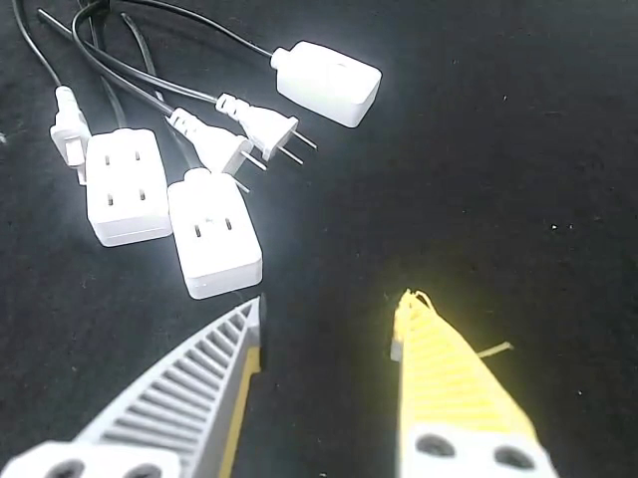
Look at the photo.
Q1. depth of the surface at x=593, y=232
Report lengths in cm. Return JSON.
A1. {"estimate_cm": 22.2}

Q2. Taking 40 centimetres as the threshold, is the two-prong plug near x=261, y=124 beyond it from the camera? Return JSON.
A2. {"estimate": false}

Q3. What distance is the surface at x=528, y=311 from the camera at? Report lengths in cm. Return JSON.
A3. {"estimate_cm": 19.7}

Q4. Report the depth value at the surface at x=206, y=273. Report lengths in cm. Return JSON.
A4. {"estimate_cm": 16.9}

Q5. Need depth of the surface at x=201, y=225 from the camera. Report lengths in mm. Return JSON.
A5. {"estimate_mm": 179}

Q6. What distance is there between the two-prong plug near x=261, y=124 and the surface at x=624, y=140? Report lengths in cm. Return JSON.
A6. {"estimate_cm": 20.6}

